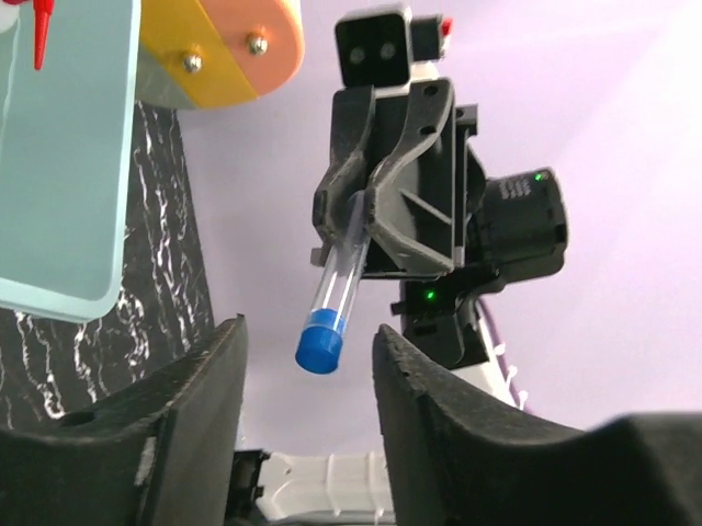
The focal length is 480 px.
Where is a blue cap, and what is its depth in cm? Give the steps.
Position in the image: (319, 342)
Endpoints: (313, 373), (323, 327)
Span in pixels = sqrt((323 - 313)**2 + (373 - 327)**2) = 47 px
Real span ~ 1.3 cm
Distance from the camera = focal length * real span / span in pixels = 480 * 1.3 / 47 = 13.3 cm
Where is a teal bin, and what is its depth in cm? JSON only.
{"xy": [29, 232], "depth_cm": 33.8}
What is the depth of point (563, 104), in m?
0.692
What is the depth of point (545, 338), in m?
0.776
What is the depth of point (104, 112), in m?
0.354
